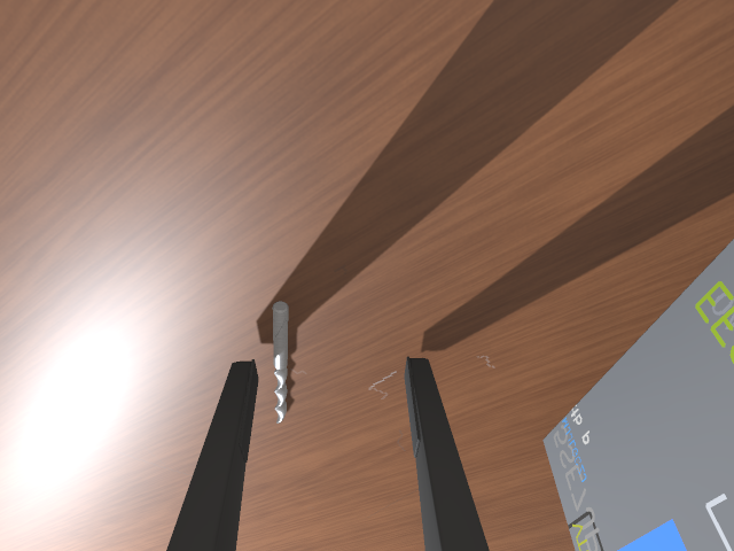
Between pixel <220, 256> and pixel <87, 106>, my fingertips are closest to pixel <220, 256>.
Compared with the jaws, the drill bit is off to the left.
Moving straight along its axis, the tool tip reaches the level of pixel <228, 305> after 0.6 cm.
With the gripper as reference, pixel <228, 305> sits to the left.
